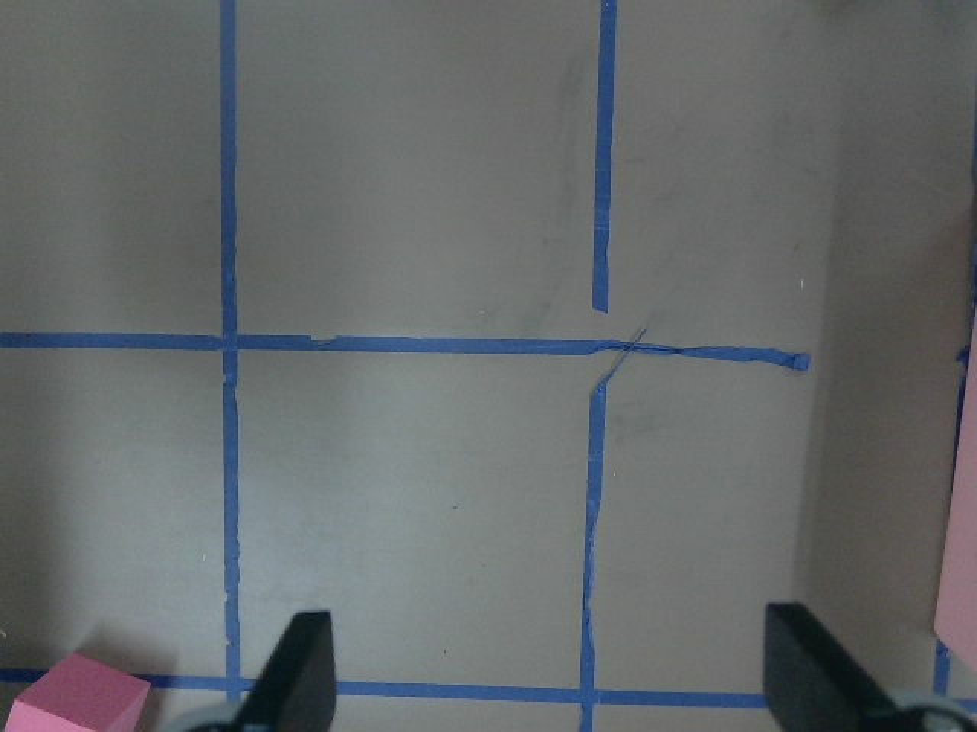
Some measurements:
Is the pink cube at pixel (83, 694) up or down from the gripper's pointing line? down
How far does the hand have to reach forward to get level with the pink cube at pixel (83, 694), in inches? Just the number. 10.8
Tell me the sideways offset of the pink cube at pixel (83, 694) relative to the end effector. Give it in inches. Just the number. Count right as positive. -10.9
